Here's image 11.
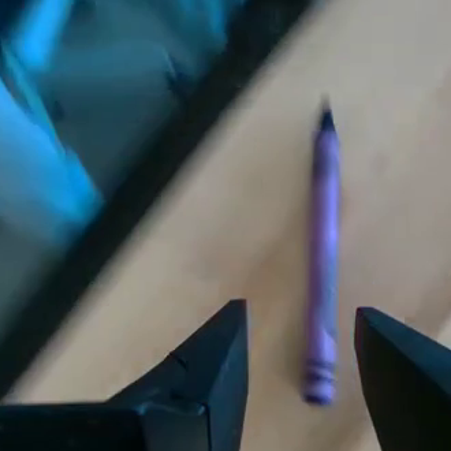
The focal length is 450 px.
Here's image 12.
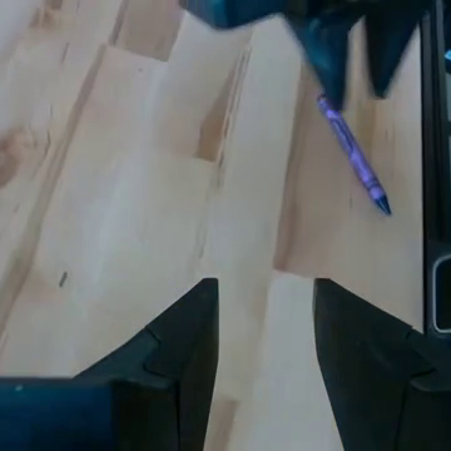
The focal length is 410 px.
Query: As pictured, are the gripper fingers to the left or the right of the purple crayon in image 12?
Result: left
